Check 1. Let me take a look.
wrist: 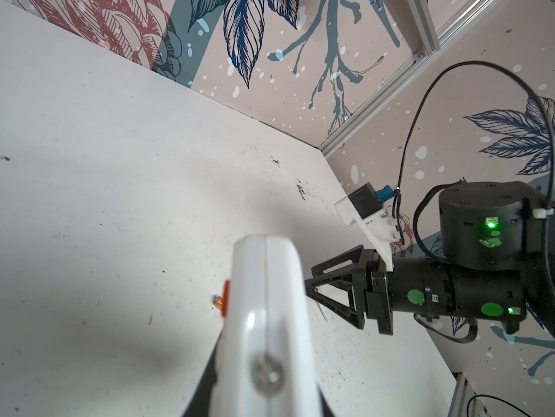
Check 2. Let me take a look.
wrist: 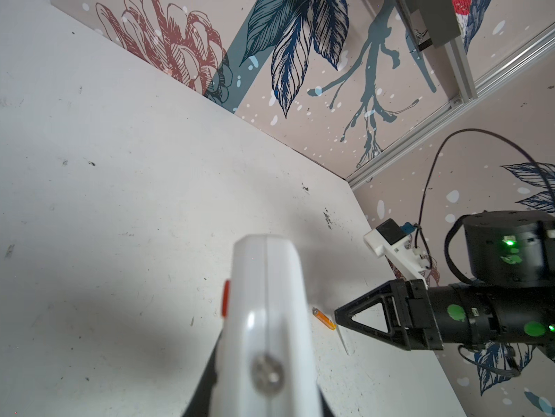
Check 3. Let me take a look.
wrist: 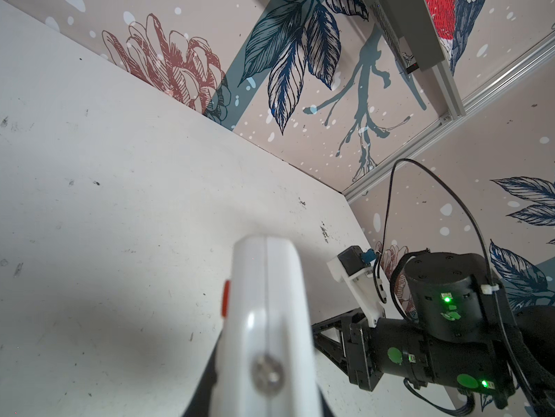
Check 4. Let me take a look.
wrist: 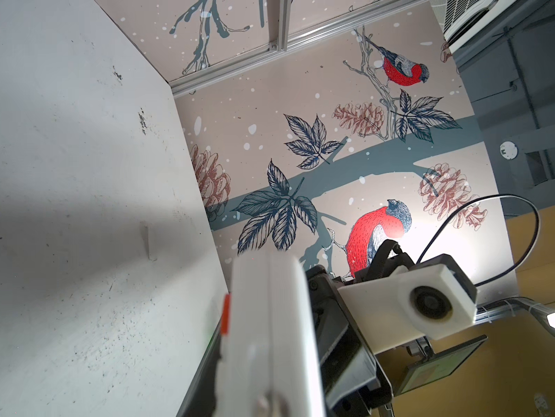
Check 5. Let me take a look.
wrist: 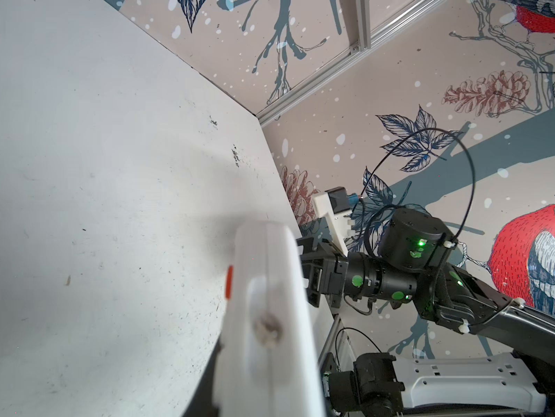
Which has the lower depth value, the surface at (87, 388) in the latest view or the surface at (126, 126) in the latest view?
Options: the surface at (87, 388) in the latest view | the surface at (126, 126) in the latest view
the surface at (87, 388) in the latest view

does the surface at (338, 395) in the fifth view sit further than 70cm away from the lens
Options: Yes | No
No

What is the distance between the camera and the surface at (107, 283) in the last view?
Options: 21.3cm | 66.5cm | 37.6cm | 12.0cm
21.3cm

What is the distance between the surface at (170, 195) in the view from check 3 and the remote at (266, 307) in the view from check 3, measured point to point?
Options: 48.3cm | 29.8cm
29.8cm

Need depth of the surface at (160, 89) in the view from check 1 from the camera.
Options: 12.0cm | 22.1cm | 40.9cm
40.9cm

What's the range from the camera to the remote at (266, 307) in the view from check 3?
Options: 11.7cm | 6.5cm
6.5cm

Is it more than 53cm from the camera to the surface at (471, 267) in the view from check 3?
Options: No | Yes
No

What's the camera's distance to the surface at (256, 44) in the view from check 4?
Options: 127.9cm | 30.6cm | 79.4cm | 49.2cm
79.4cm

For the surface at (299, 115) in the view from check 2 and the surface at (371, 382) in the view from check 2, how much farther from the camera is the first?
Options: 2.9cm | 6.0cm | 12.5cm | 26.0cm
26.0cm

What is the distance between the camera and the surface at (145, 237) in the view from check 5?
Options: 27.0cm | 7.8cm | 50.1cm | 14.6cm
27.0cm

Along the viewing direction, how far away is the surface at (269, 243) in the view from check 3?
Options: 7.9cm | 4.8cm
7.9cm

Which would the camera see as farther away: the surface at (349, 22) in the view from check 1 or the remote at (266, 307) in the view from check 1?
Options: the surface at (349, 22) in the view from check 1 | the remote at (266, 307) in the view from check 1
the surface at (349, 22) in the view from check 1

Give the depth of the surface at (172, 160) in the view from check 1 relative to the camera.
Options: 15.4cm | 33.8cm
33.8cm

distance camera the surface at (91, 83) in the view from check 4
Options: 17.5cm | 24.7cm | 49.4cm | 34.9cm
34.9cm

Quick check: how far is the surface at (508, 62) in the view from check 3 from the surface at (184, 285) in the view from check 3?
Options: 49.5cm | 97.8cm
97.8cm

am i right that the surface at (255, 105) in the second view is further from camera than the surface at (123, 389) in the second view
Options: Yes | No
Yes

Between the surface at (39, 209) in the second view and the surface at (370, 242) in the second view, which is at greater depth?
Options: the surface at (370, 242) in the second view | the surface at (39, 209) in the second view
the surface at (370, 242) in the second view

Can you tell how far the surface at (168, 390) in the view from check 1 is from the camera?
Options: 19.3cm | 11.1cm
19.3cm

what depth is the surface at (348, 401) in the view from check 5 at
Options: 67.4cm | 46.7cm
46.7cm

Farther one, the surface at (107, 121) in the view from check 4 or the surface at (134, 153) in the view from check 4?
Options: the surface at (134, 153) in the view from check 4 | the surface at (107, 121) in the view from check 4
the surface at (134, 153) in the view from check 4

